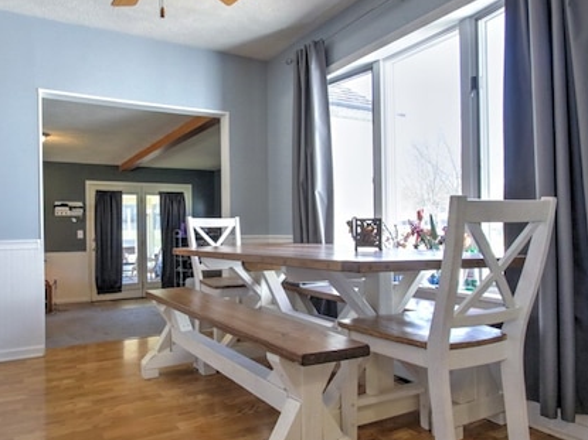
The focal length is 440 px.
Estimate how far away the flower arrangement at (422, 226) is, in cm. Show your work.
Edge pixels: (393, 226), (445, 226)
Actual size ≈ 29.8 cm
Size in pixels = 445 − 393 = 52 px
Depth = focal length × actual size ÷ size in pixels = 440 × 29.8 ÷ 52 = 252.2 cm
